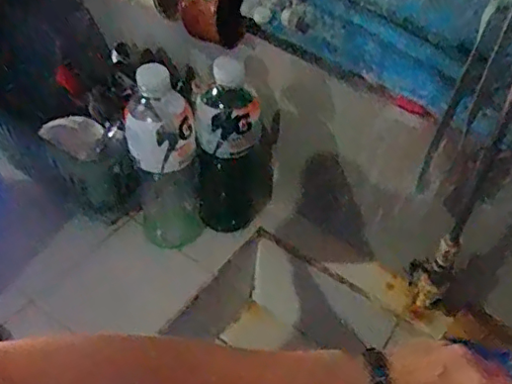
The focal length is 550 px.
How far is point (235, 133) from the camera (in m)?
0.785
